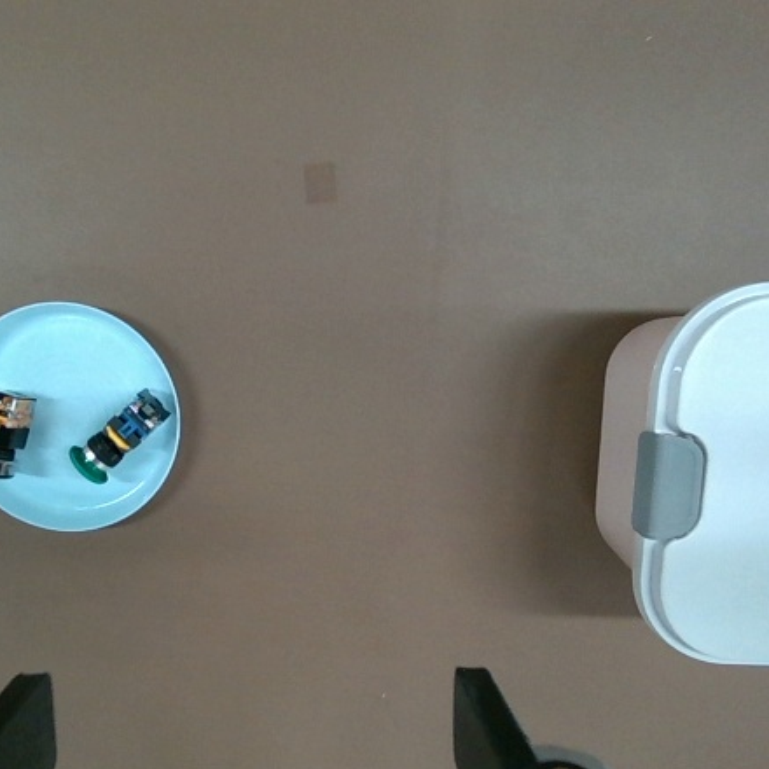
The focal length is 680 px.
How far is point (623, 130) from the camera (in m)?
0.510
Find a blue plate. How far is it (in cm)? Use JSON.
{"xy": [72, 357], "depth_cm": 54.3}
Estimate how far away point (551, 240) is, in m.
0.524
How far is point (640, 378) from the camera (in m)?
0.427
